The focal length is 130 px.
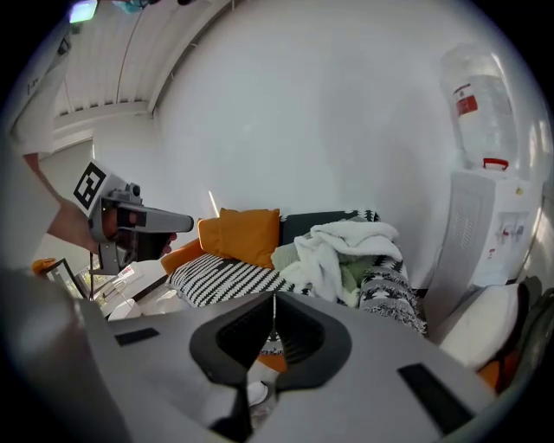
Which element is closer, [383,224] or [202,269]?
[383,224]

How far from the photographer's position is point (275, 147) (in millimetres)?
708

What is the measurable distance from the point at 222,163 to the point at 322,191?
0.819 meters

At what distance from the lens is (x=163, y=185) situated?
1.630m

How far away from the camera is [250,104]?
65.8 centimetres

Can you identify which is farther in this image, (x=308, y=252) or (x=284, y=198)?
(x=284, y=198)

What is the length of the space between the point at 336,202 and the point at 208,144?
3.785 feet

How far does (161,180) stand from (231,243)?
1838mm

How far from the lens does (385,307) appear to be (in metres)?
0.219

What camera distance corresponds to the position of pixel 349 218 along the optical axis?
611mm

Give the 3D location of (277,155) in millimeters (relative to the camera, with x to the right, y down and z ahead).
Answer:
(2, -413, 723)

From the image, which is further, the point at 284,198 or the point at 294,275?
the point at 284,198

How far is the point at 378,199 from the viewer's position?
539 millimetres

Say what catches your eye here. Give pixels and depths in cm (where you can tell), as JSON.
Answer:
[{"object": "water dispenser", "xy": [480, 216]}, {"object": "blanket", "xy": [343, 249], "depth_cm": 38.5}, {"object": "orange cushion", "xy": [247, 234], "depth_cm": 82.4}]

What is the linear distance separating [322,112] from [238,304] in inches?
30.80

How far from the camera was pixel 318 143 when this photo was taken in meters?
0.585

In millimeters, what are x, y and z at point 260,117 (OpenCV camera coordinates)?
(-99, -661, 667)

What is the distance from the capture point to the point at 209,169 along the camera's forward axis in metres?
1.087
